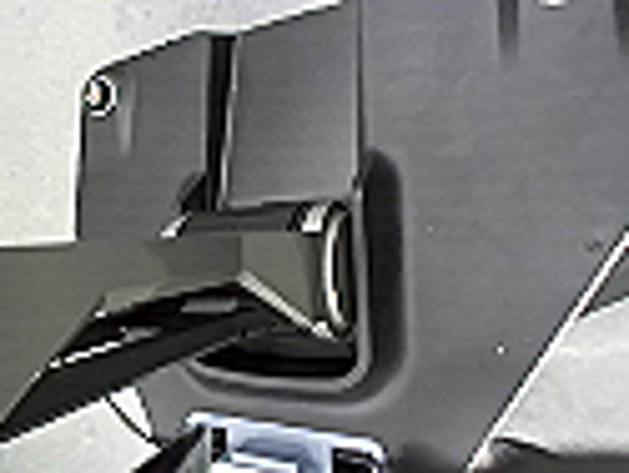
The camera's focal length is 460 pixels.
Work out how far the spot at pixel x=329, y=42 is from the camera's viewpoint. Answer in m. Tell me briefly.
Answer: The camera is separated from the spot at pixel x=329, y=42 by 0.528 metres.
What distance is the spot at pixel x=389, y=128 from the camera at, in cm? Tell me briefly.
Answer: The spot at pixel x=389, y=128 is at a depth of 43.1 centimetres.
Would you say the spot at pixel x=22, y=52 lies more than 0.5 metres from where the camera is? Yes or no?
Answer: Yes.
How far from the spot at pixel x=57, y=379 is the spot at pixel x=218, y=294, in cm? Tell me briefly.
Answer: The distance from the spot at pixel x=218, y=294 to the spot at pixel x=57, y=379 is 13.5 centimetres.
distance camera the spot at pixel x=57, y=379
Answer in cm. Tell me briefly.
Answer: Looking through the camera, the spot at pixel x=57, y=379 is about 18.9 centimetres away.
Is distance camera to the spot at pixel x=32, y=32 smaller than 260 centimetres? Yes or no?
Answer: Yes.
